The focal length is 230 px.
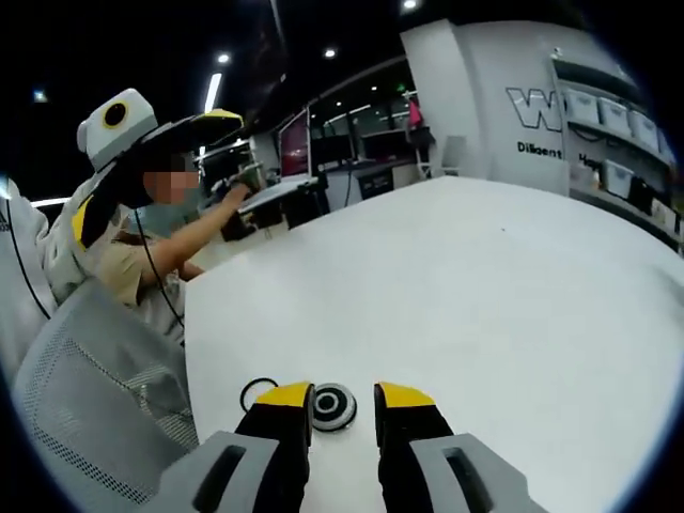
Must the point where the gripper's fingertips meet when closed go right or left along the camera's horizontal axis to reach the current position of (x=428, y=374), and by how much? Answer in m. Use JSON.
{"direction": "right", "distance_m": 0.070}

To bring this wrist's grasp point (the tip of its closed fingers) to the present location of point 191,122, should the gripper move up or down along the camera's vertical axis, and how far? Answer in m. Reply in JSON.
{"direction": "up", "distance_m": 0.183}

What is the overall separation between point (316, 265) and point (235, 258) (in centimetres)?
26.8

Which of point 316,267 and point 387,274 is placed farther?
point 316,267

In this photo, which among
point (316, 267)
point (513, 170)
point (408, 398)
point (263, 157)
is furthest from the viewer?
point (263, 157)

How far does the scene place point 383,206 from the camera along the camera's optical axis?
2.131 ft

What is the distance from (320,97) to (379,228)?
4.01 m

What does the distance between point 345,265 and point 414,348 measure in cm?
20.6

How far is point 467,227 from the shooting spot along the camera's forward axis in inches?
16.79

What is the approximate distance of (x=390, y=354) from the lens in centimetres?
20.8

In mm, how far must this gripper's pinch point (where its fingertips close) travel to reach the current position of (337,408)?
49

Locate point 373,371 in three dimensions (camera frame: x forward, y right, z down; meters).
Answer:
(0.195, 0.027, 0.094)

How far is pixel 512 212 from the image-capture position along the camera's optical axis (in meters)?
0.46

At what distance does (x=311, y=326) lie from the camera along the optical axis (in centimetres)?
26.7

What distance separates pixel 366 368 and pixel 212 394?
17.2cm

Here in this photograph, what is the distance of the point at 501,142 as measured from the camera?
1525 millimetres

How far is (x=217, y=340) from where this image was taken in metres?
0.27

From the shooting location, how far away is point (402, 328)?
0.768ft

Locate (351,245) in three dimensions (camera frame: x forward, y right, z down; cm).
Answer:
(45.0, 1.2, -5.1)

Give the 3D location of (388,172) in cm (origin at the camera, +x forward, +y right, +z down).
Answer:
(213.7, 44.6, -100.6)

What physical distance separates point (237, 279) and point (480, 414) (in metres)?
0.45

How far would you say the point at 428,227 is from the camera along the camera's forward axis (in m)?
0.46

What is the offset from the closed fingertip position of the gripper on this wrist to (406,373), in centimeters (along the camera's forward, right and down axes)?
(5.9, 5.2, 3.1)

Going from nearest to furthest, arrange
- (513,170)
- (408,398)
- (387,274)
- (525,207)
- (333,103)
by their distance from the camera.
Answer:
(408,398) < (387,274) < (525,207) < (513,170) < (333,103)

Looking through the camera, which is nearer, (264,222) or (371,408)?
(371,408)

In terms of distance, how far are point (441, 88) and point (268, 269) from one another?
247.4cm

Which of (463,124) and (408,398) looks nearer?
(408,398)
